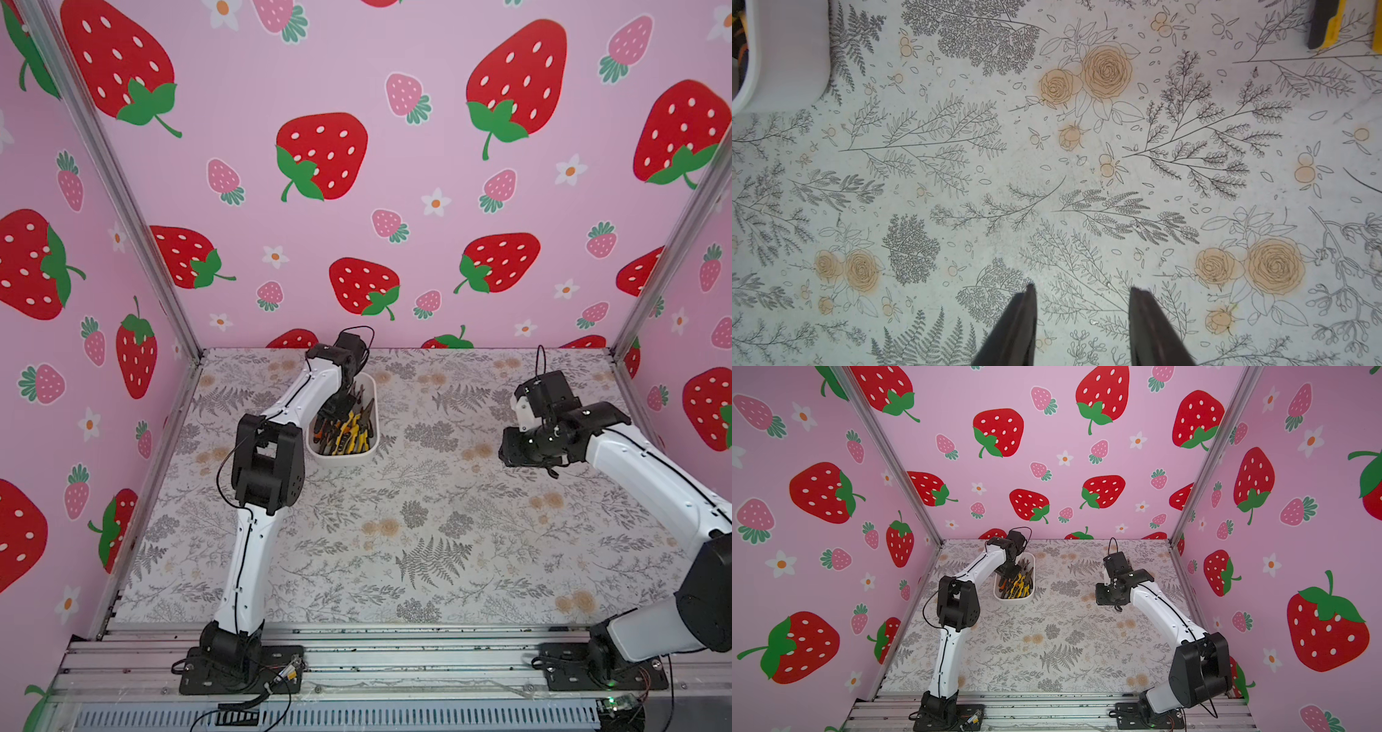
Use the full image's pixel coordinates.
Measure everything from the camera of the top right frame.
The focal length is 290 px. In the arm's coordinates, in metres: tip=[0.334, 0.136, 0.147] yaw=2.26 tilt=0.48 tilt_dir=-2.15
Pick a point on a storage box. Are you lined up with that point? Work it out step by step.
Storage box: pixel (788, 30)
Where the gripper would land: (1106, 214)
Offset right in the image ~ -0.258 m
Offset up in the image ~ 0.138 m
Image right, in the arm's axes = (cos(yaw), sin(yaw)) = (cos(2.26), sin(2.26)) = (-0.636, 0.772)
Image up, in the arm's axes = (-sin(yaw), cos(yaw)) = (-0.772, -0.636)
Move = offset right * image right + offset up * image up = -0.258 * (-0.636, 0.772) + 0.138 * (-0.772, -0.636) = (0.058, -0.287) m
Target = tip + move = (0.334, 0.136) + (0.058, -0.287) = (0.392, -0.151) m
Length of the move = sqrt(0.058**2 + (-0.287)**2) = 0.293 m
Lined up (within 0.02 m)? 0.293 >= 0.02, so no
